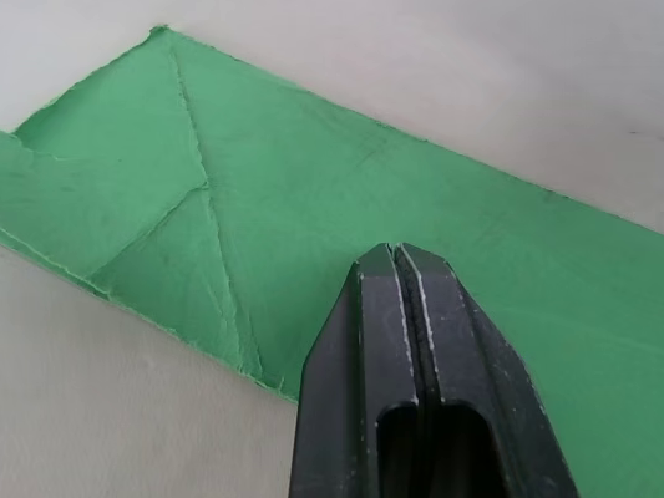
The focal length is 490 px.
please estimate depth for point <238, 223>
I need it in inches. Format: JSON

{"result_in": 4.2}

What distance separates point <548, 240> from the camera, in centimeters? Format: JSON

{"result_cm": 11.2}

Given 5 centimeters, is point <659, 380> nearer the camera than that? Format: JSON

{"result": false}

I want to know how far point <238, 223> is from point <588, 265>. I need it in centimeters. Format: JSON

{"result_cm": 7.9}

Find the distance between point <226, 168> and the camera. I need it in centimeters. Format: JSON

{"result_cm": 11.5}

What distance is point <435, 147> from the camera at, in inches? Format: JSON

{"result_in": 5.0}

